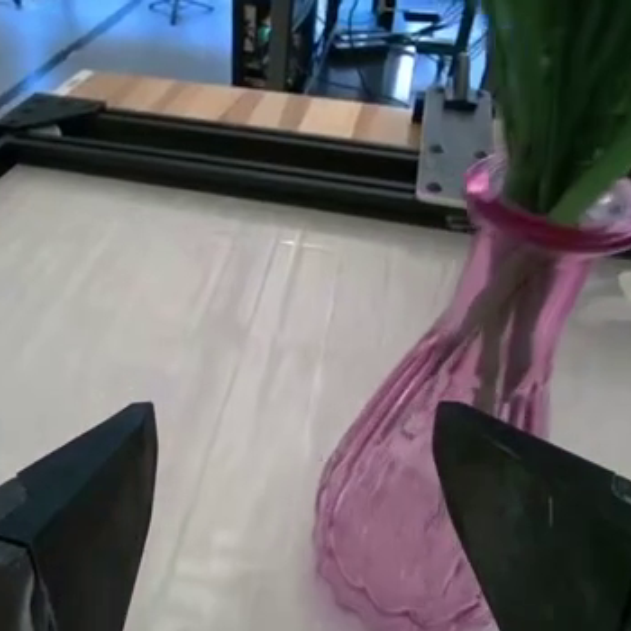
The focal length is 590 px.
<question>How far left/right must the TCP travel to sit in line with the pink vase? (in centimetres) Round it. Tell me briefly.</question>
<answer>Something like 4 centimetres to the right.</answer>
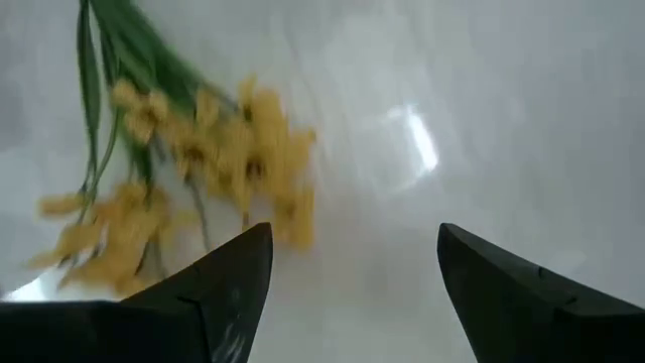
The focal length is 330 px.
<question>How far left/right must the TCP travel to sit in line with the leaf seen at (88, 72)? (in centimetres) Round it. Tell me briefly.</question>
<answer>Something like 15 centimetres to the left.</answer>
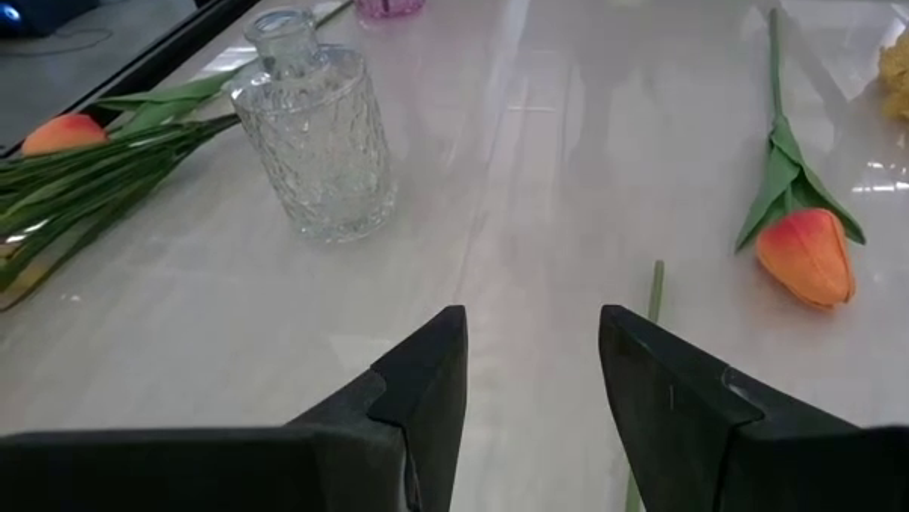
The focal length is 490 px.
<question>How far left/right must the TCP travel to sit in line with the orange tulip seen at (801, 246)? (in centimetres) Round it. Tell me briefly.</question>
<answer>Something like 12 centimetres to the right.</answer>
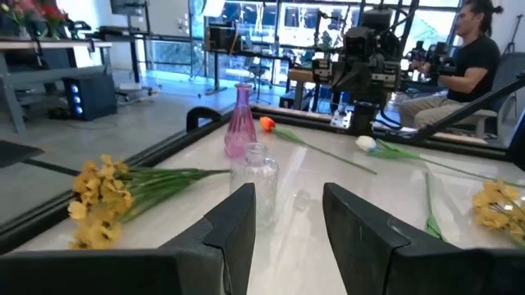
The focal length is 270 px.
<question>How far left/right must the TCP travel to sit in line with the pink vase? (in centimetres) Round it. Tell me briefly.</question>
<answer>Something like 6 centimetres to the left.</answer>
